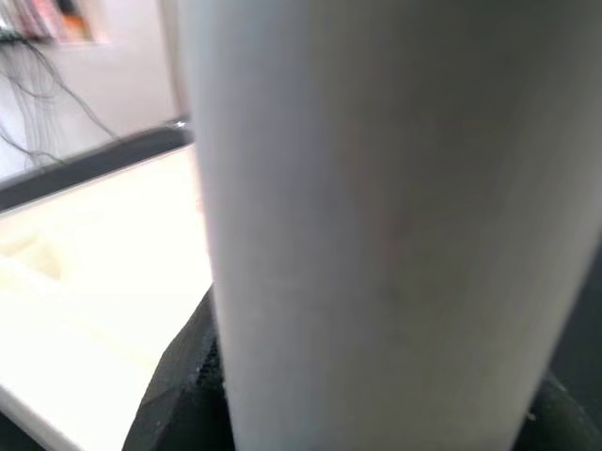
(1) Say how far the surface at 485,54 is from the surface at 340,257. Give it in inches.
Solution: Around 1 inch, point to point.
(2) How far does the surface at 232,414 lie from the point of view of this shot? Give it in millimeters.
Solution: Depth: 65 millimeters.
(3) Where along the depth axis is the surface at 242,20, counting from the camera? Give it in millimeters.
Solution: The depth is 43 millimeters.
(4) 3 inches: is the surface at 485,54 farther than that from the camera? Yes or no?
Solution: No.
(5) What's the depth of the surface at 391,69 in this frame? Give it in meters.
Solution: Roughly 0.04 meters from the viewpoint.
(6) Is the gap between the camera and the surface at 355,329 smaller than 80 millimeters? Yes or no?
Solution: Yes.
